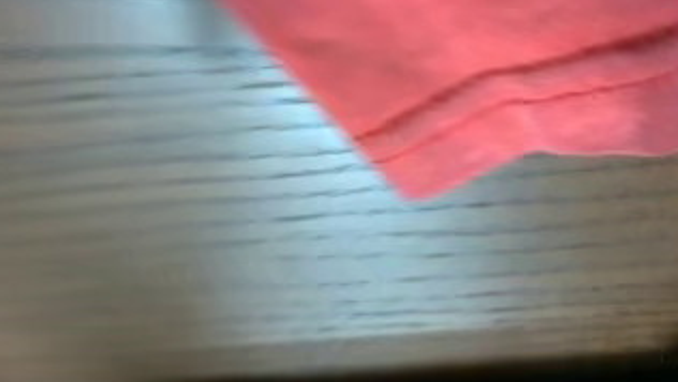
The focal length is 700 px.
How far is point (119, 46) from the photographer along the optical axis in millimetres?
130

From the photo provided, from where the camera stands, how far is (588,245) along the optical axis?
0.540 ft

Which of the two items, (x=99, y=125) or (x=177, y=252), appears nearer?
(x=99, y=125)

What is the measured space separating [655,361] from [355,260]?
101mm

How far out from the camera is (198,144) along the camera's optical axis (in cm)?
14.4

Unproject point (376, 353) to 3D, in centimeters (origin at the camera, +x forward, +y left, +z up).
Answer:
(19.1, -1.1, -4.5)

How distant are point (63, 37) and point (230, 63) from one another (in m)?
0.03

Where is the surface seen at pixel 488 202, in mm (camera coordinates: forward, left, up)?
(155, -34, -3)

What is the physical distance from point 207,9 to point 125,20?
0.01m

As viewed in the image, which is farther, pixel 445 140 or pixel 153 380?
pixel 153 380

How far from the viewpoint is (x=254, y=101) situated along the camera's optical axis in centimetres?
13.8

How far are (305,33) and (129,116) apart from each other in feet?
0.13

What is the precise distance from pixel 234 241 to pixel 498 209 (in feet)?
0.20

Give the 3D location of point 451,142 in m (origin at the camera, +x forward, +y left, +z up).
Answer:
(0.137, -0.022, 0.009)

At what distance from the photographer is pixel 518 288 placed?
0.572ft

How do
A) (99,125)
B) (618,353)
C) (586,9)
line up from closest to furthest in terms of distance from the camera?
(586,9) < (99,125) < (618,353)

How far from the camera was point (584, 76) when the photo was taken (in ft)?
0.40

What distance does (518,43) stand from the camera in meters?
0.12

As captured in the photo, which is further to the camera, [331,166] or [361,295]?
[361,295]

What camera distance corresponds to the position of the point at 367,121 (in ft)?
0.45

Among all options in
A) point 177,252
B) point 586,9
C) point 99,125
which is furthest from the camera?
point 177,252

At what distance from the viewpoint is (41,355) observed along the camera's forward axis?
0.621 feet

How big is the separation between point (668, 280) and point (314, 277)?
0.298ft
